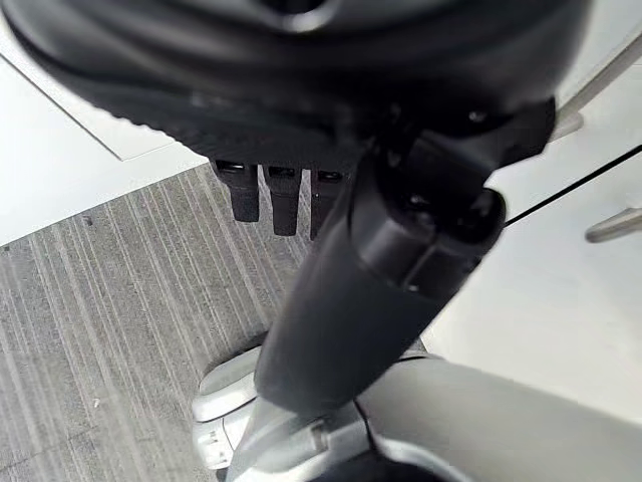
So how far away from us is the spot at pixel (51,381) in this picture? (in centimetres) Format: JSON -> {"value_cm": 58.8}
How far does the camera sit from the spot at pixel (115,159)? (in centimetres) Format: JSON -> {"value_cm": 57.2}
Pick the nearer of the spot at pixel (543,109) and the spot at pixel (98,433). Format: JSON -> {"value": "spot at pixel (543,109)"}
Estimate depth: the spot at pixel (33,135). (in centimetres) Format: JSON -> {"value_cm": 45.3}
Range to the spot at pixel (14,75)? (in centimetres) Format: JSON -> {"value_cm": 36.7}
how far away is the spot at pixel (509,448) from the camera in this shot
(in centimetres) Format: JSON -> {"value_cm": 6.0}
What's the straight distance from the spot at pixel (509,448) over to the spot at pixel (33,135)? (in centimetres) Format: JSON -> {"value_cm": 66.3}
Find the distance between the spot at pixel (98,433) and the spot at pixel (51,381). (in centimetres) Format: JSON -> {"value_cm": 14.0}
